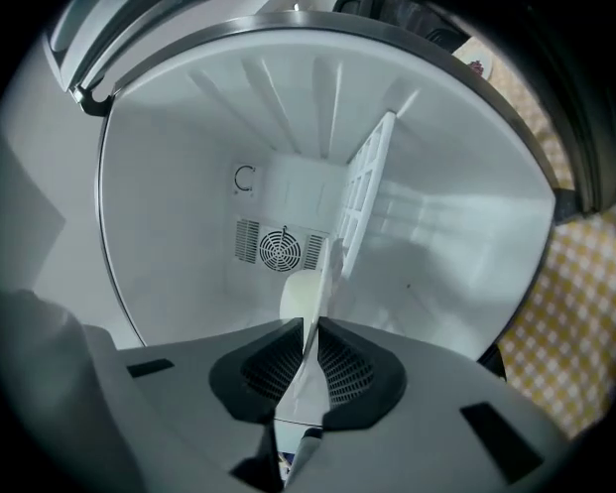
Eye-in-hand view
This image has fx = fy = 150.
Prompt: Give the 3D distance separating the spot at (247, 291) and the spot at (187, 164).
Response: 278 mm

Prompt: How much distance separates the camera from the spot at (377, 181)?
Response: 82 mm

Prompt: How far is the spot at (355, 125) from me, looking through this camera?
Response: 100 mm

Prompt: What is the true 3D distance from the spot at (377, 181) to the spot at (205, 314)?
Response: 379 mm

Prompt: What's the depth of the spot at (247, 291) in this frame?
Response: 331 mm

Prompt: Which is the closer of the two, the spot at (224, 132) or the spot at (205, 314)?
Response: the spot at (224, 132)

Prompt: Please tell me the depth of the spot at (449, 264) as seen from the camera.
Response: 166 mm

